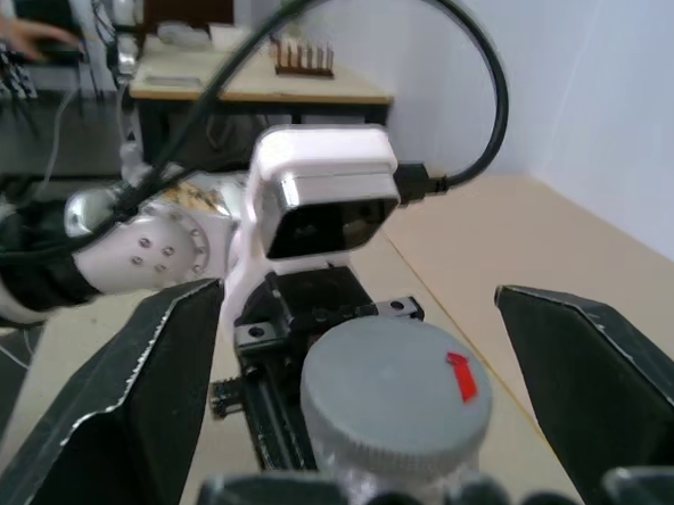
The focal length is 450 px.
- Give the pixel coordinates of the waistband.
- Not in this picture.
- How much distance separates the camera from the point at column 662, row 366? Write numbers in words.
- Sixty-four millimetres.
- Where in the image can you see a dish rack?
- Dish rack not found.
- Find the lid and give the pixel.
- column 392, row 389
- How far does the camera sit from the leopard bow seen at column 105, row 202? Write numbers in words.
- Leopard bow not found.
